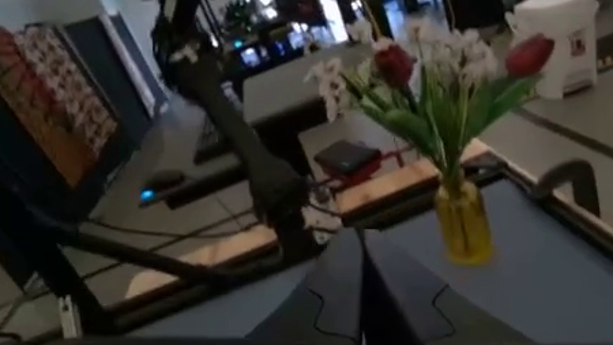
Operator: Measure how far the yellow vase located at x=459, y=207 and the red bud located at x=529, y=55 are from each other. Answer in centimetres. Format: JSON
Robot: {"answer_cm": 22.0}
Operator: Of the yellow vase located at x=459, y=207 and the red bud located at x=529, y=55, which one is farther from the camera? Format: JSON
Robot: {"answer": "yellow vase"}
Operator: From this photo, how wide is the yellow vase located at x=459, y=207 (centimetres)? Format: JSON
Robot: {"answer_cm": 6.1}
